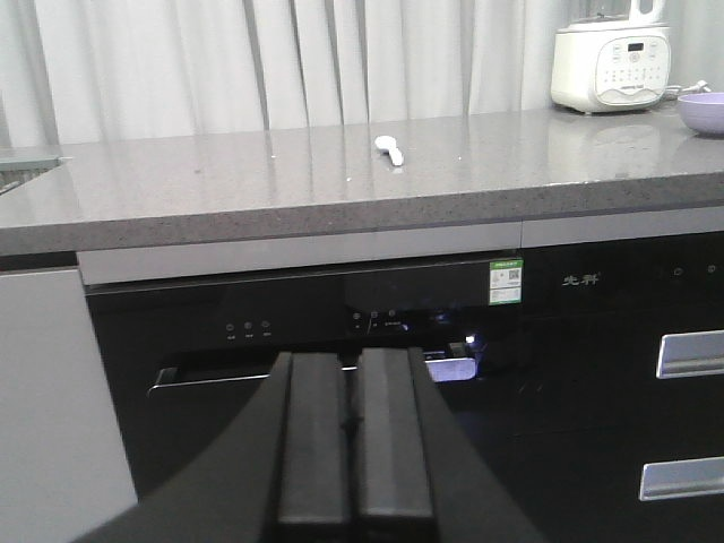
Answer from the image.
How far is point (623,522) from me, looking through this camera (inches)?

37.4in

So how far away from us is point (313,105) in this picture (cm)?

130.5cm

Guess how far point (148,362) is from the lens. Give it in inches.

31.1in

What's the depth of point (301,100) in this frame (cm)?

130.2cm

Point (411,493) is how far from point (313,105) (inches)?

50.7in

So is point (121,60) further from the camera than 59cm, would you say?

yep

